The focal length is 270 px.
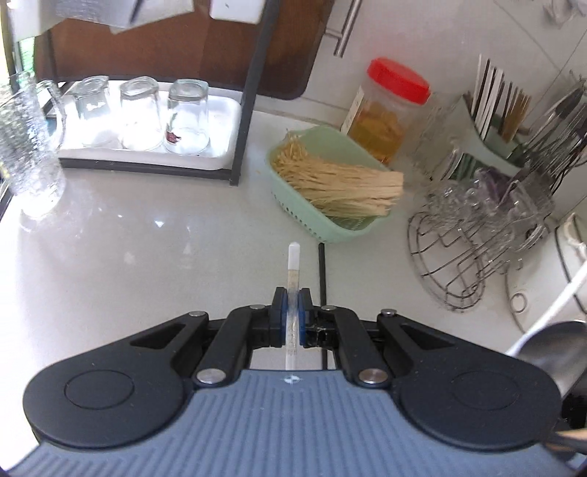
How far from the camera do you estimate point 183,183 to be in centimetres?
30.8

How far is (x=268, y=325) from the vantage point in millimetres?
97

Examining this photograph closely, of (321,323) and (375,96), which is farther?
(375,96)

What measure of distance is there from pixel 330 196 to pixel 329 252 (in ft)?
0.220

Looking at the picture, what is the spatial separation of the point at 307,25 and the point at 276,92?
0.312 ft

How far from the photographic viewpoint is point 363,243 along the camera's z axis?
1.110 feet

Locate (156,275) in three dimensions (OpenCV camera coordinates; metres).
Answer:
(-0.133, 0.043, 0.242)

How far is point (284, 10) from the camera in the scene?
0.777ft

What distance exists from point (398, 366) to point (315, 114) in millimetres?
437

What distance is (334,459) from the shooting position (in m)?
0.035

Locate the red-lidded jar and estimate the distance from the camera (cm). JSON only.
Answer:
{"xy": [389, 110], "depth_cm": 31.8}

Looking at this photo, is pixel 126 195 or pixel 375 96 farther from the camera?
pixel 375 96

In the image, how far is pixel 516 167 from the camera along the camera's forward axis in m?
0.354

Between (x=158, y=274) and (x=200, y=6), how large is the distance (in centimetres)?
25.4

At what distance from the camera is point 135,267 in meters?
0.239

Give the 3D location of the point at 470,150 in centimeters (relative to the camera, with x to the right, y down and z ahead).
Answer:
(27.4, -12.4, 34.6)

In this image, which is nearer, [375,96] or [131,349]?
[131,349]

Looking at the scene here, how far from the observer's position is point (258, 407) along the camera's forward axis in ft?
0.157
